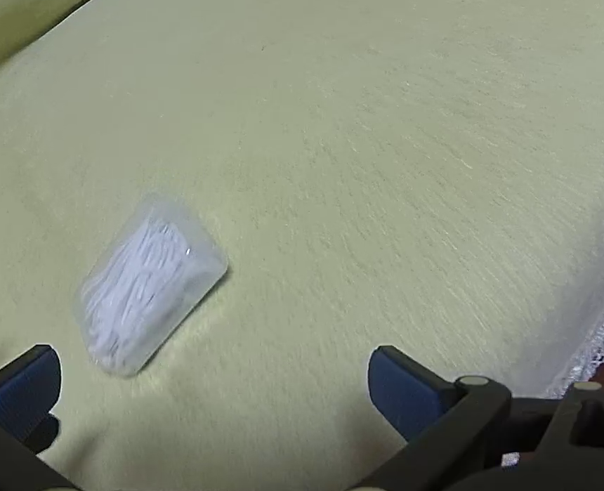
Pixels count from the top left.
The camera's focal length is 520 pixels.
Looking through the camera, the surface at (240,217) is about 30.5 cm away.
The camera is separated from the surface at (272,10) by 41.4 cm.
Seen from the camera, the surface at (191,435) lies at a depth of 23.7 cm.
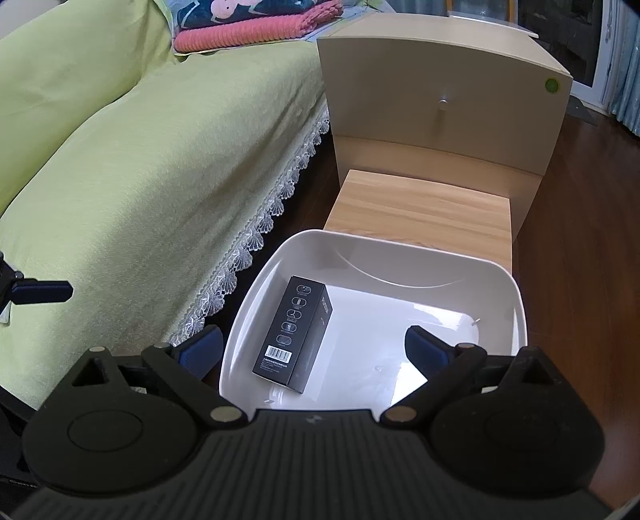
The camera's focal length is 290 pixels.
Looking through the camera, the surface at (504,235) is about 44.2 cm away.
The camera is separated from the surface at (130,336) by 34.9 cm.
Seen from the camera, the surface at (425,364) lies at a depth of 10.9 cm.
